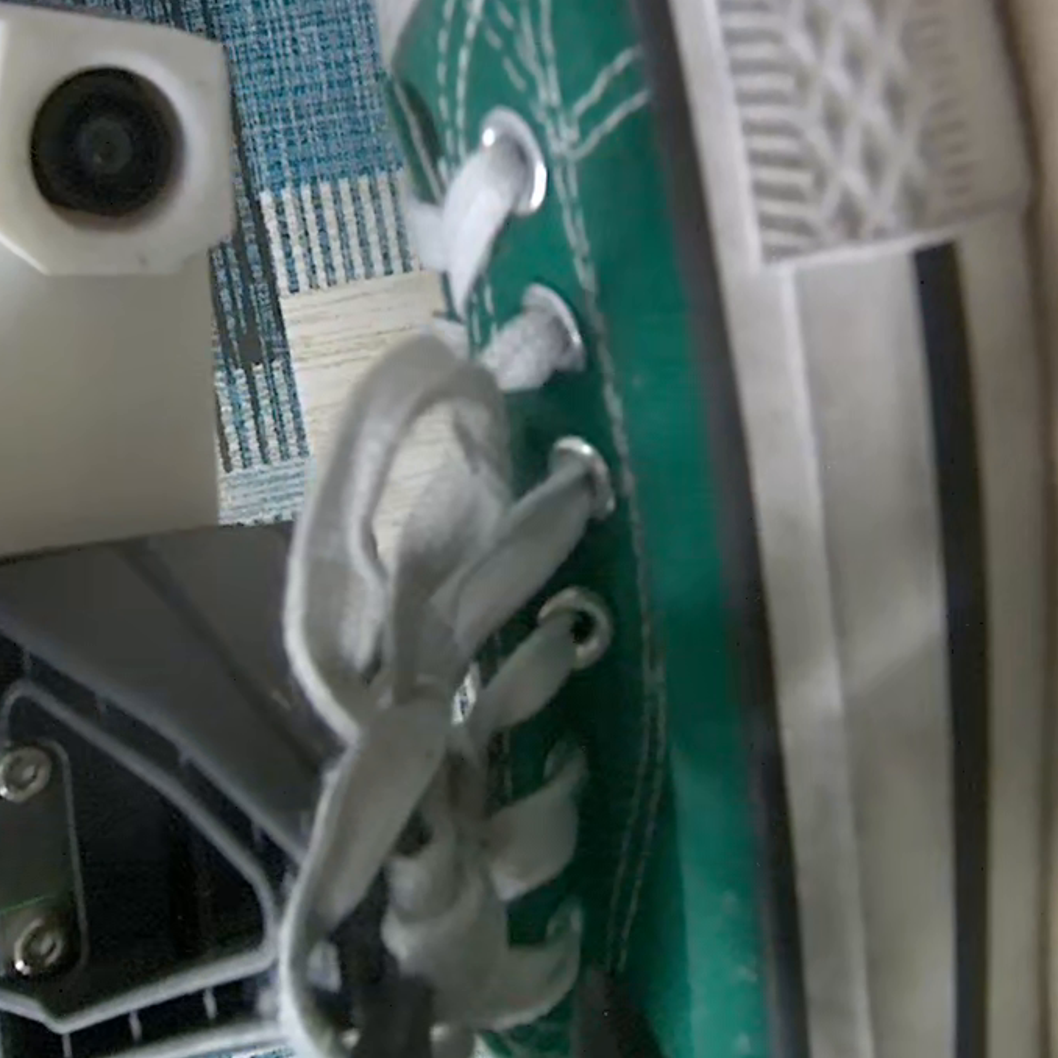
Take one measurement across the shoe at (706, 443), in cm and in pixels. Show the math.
Actual size ≈ 6.1 cm
Edge pixels: (325, 447), (1040, 441)
Size in the image = √((1040 − 325)² + (447 − 441)²) = 715 px
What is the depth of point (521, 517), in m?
0.108
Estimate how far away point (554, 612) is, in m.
0.118
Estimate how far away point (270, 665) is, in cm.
12.5
